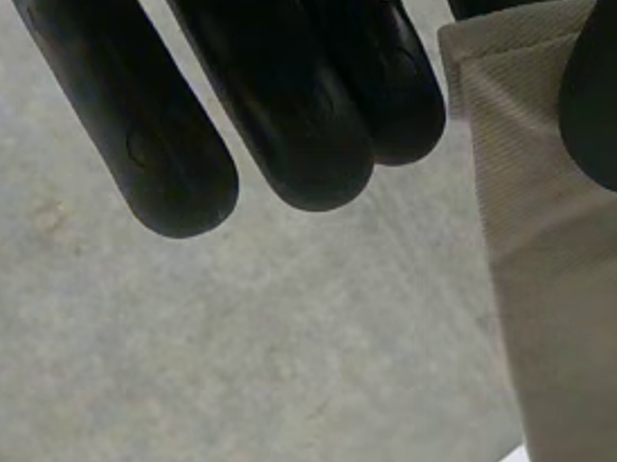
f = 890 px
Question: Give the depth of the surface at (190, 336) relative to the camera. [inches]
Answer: 30.8in

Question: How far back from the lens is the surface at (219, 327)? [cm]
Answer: 78.5cm

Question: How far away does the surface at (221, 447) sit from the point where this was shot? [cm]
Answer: 78.5cm

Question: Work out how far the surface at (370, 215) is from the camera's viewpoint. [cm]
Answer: 80.5cm

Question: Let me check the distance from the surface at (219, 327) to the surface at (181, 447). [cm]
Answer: 10.7cm

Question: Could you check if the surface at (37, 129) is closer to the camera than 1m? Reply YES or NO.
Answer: YES

